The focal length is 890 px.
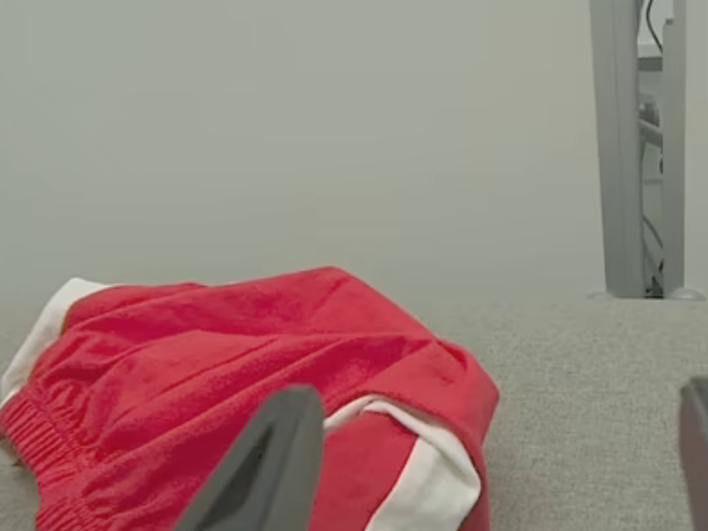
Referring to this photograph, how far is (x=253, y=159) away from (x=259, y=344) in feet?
1.831

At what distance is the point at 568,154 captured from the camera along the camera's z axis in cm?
73.6

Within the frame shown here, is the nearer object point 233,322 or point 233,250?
point 233,322

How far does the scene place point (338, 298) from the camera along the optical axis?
34.8cm

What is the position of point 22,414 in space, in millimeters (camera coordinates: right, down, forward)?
(-117, 54, 334)

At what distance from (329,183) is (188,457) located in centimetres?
57.0

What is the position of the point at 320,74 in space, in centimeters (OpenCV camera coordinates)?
(-2.7, -16.3, 79.1)

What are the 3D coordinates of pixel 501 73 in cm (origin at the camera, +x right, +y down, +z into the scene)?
(12.0, -15.7, 73.2)

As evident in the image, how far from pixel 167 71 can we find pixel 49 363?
21.27 inches

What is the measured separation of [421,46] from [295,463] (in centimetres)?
68.7

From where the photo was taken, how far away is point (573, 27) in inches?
27.51

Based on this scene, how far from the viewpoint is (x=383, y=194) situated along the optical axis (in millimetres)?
810

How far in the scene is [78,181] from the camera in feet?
3.033

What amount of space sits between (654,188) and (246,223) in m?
0.381

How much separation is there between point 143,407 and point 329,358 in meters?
0.062

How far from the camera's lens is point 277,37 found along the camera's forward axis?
79.1cm

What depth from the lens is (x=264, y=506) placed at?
86 mm

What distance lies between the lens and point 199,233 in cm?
89.6

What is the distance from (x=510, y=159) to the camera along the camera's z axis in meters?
0.756
